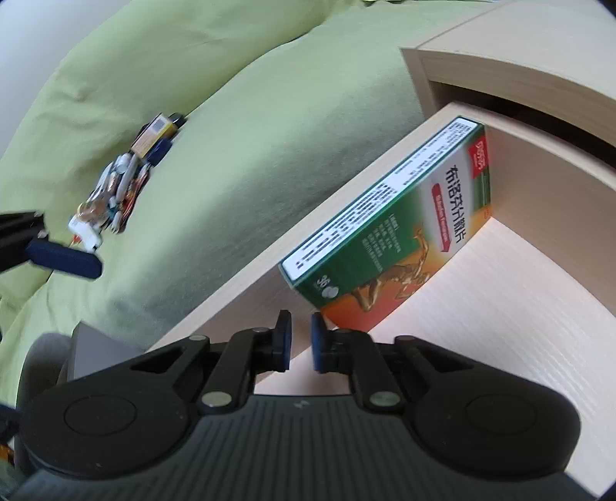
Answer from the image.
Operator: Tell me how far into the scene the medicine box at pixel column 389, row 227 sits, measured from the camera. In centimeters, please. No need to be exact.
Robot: About 14 cm
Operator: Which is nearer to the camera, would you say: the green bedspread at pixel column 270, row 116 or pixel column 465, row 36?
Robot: Pixel column 465, row 36
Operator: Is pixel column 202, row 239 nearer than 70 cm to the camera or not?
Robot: Yes
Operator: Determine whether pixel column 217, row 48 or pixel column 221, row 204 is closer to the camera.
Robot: Pixel column 221, row 204
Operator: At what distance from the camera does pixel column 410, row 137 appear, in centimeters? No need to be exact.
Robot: About 16 cm
